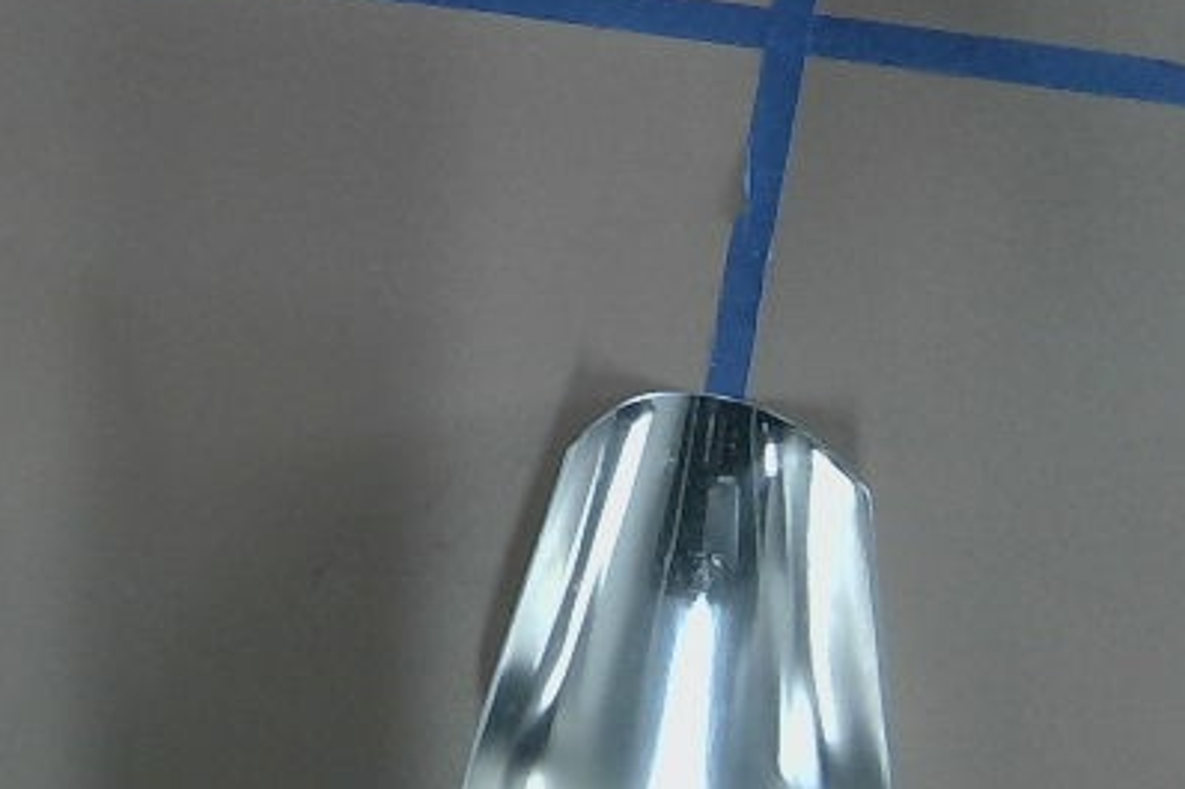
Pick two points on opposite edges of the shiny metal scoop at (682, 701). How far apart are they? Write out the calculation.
Actual size ≈ 9.3 cm
Edge pixels: (483, 701), (882, 701)
Size in pixels = 882 − 483 = 399 px
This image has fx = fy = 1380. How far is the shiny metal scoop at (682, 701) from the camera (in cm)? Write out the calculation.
Depth = focal length × actual size / size in pixels = 1380 × 9.3 / 399 = 32.2 cm
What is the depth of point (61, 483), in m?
0.361
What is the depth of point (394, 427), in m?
0.350
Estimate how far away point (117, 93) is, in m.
0.350
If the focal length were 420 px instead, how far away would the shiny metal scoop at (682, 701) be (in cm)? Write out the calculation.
Depth = focal length × actual size / size in pixels = 420 × 9.3 / 399 = 9.8 cm
